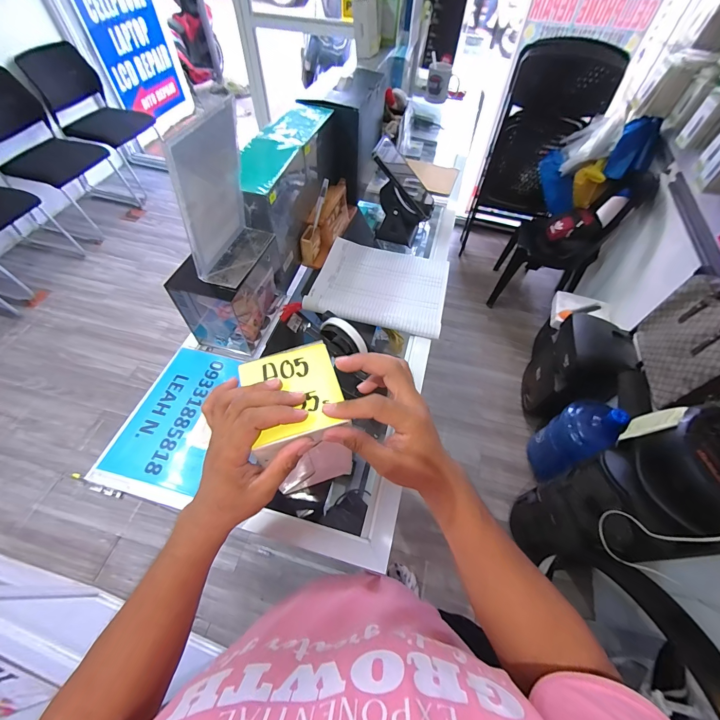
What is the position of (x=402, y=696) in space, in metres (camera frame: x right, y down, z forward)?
(0.026, 0.208, 0.204)

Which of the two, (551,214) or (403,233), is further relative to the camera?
(551,214)

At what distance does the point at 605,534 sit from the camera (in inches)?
32.85

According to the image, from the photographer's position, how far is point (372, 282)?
2.114ft

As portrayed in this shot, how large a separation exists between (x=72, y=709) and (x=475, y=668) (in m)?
0.34

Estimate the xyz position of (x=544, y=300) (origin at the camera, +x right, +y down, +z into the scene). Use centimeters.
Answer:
(114.3, -37.0, 204.6)

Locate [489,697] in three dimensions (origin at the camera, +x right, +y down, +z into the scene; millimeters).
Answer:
(83, 217, 212)

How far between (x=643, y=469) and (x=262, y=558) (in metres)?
1.24

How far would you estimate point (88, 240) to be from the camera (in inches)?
84.54

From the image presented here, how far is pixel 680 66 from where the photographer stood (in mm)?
1155

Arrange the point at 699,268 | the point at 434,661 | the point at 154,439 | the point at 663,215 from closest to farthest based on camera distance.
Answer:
the point at 434,661
the point at 154,439
the point at 699,268
the point at 663,215

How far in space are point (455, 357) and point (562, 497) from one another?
0.91 meters

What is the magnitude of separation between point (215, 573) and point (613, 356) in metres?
1.67

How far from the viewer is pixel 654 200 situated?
1380 millimetres

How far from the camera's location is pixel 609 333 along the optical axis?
4.345ft

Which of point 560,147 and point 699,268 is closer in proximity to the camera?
point 699,268

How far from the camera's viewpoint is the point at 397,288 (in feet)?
2.07

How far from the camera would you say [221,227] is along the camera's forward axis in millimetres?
450

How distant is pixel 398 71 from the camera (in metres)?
0.88

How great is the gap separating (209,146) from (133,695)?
539mm

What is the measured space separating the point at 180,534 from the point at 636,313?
1727 mm

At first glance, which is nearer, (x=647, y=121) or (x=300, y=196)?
(x=300, y=196)

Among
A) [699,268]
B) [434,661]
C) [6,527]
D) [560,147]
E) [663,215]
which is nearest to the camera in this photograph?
[434,661]
